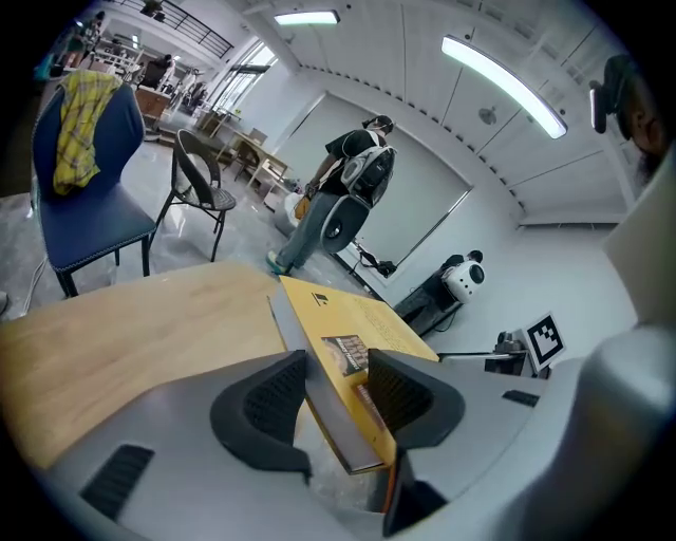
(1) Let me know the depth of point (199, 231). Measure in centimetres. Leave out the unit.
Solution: 102
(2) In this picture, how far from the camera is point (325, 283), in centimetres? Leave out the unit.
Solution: 187
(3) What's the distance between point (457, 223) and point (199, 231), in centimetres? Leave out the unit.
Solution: 320
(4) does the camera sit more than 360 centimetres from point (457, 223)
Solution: no
